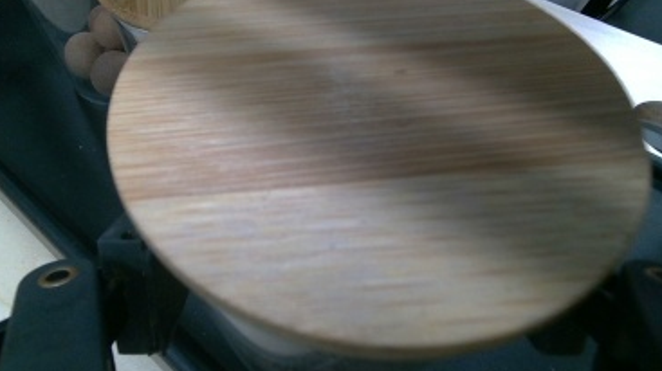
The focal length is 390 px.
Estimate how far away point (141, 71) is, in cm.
5.1
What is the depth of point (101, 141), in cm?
18.6
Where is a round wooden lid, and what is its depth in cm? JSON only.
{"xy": [379, 161], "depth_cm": 4.3}
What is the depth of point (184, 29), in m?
0.056
